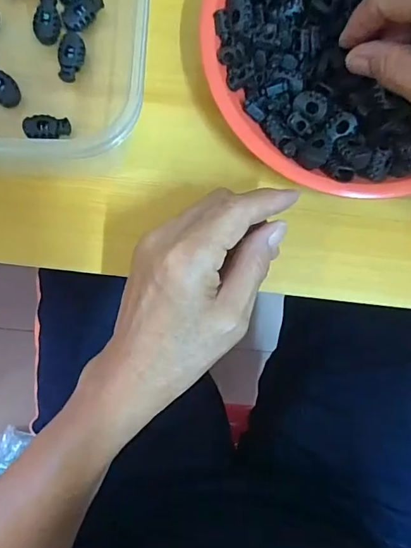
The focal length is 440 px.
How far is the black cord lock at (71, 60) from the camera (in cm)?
28.4
